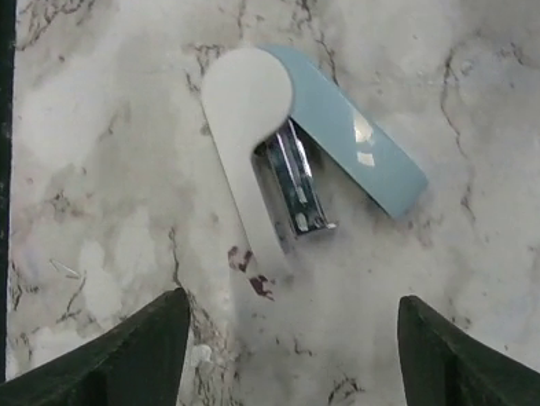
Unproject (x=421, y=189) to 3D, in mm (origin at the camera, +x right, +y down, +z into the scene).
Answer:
(45, -4, 160)

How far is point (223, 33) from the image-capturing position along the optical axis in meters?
0.183

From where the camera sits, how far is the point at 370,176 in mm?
154

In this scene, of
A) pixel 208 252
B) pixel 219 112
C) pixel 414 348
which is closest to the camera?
pixel 414 348

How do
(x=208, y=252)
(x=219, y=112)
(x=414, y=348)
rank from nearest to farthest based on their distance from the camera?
(x=414, y=348), (x=219, y=112), (x=208, y=252)

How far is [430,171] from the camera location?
0.561 feet

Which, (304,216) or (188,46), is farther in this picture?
(188,46)

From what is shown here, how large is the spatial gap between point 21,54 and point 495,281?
17.8 centimetres

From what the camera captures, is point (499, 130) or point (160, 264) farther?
point (160, 264)

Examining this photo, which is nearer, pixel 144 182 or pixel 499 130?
pixel 499 130

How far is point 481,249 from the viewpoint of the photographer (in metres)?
0.168

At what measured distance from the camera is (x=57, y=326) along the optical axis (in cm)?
19.5

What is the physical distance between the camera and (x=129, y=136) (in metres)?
0.189

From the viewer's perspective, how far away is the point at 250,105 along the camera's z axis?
6.06 inches

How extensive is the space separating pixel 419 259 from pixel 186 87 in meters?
0.096

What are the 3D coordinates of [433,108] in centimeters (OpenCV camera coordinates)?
(5.2, -3.0, 17.1)

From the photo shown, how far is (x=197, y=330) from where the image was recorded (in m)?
0.186

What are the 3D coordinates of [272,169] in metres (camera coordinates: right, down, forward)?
(0.001, -0.010, 0.160)

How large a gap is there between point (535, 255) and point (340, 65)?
8.7 cm

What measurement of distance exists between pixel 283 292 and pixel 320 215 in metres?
0.036

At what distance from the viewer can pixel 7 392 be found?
85mm

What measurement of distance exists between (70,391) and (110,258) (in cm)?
11.0

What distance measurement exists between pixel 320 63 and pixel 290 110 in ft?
0.107
